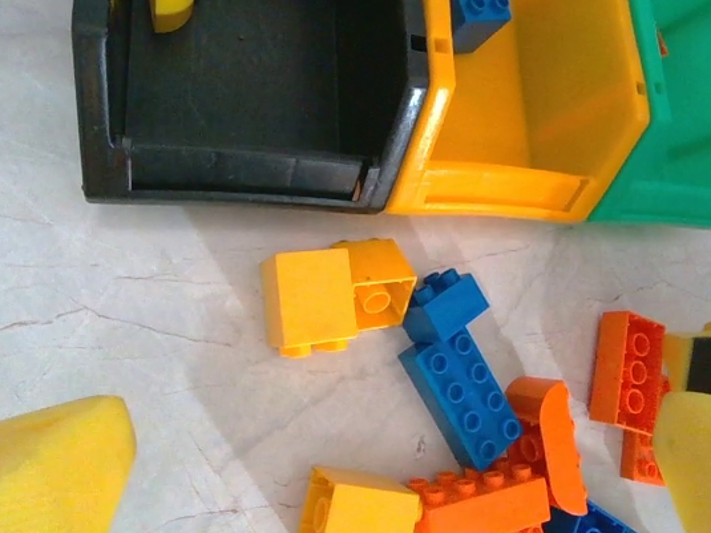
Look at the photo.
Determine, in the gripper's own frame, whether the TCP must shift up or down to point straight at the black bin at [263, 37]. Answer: Shift up.
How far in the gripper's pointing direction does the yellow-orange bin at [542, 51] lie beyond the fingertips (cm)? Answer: I'd say 25.3 centimetres.
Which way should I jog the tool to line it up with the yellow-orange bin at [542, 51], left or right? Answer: Right, I think.
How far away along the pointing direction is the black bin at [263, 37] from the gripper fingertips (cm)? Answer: That'd be 20.5 centimetres.
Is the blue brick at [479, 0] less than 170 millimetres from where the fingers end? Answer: No.
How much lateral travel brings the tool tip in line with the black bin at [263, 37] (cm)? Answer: Best guess: 6.2 centimetres left.
